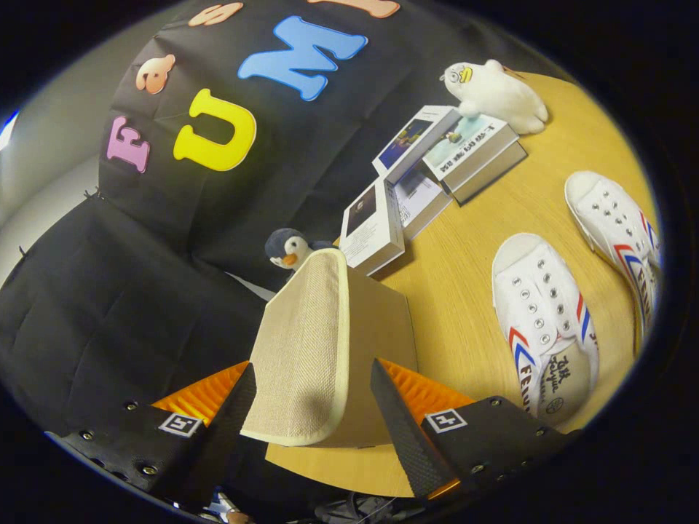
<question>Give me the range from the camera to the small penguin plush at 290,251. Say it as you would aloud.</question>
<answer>Fifty-three centimetres</answer>
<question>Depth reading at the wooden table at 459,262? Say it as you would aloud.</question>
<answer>Thirty-three centimetres</answer>
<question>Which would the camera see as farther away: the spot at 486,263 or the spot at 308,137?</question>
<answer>The spot at 308,137</answer>
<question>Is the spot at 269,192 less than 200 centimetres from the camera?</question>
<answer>Yes</answer>
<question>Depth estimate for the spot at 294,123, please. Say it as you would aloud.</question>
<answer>Sixty-three centimetres</answer>
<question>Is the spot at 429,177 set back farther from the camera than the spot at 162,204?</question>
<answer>No</answer>
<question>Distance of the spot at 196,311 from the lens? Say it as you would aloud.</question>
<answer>Eighty-one centimetres</answer>
